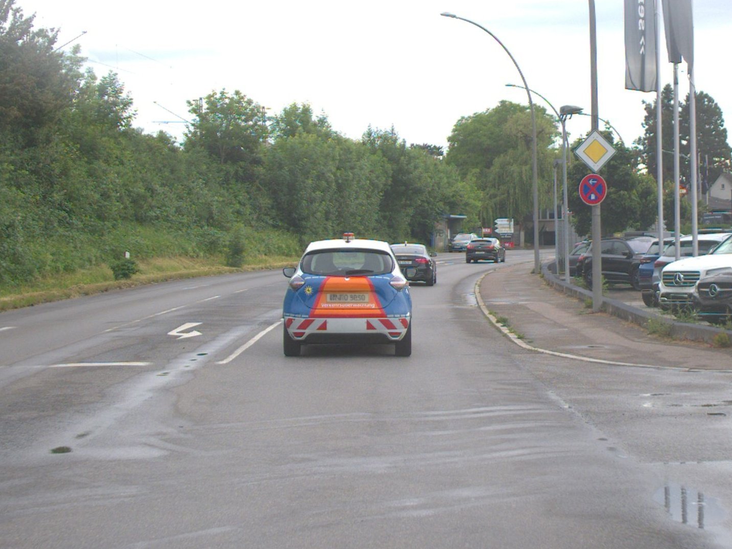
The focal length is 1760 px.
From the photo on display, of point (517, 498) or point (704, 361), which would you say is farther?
point (704, 361)

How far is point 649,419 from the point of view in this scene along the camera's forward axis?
15656 mm

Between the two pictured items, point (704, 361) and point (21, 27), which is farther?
point (21, 27)

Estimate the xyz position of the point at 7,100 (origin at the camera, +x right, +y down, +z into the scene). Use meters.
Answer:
(-11.21, -5.40, 55.00)

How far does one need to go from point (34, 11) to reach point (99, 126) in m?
8.31

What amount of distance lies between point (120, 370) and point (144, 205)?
46.7 m

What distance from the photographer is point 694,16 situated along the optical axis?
32.1 m

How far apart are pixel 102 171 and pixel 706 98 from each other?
35.2 metres

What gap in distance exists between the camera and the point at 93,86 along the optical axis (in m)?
65.9

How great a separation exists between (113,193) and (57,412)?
159 feet

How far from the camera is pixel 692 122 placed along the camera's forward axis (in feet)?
115

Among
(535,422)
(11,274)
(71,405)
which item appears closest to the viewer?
(535,422)

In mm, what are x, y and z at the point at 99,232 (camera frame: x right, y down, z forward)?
(-9120, -1436, 60246)

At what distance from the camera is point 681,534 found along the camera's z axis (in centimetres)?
952

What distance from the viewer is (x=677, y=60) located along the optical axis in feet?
124

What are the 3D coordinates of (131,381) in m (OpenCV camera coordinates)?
(-2.65, 1.20, 19.85)

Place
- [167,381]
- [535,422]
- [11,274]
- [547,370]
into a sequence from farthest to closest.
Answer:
[11,274]
[547,370]
[167,381]
[535,422]

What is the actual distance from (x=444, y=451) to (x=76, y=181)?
154ft

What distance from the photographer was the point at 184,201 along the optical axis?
3006 inches

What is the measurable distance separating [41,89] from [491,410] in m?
41.1

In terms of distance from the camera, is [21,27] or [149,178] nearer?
[21,27]

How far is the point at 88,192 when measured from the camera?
196 ft

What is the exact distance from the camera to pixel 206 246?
2930 inches
